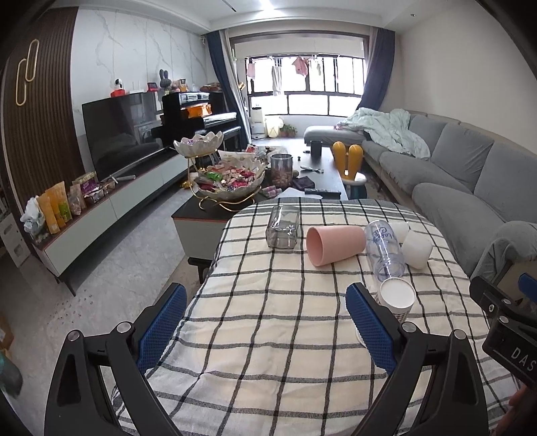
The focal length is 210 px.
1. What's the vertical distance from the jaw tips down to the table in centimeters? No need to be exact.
18 centimetres
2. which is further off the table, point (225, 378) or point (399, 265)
Point (399, 265)
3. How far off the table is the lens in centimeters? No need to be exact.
28 centimetres
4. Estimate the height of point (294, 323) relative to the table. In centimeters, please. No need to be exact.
0 centimetres
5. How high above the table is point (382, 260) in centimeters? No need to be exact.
5 centimetres
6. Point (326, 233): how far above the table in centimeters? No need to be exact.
7 centimetres
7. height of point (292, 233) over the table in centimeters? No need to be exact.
4 centimetres
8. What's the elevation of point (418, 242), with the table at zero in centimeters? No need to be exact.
6 centimetres
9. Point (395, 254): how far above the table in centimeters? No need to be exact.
5 centimetres
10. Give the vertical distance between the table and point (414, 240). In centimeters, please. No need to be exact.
6 centimetres
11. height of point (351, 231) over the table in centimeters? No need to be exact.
6 centimetres
